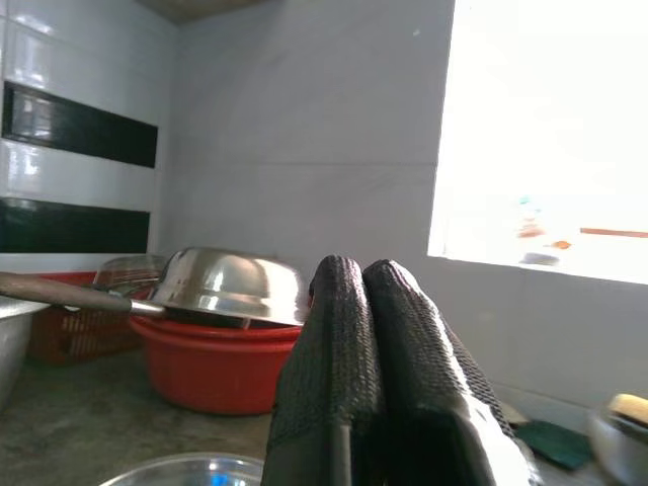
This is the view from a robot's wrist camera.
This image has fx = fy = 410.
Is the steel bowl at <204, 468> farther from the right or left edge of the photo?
right
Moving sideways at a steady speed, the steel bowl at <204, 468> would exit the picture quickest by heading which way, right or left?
left
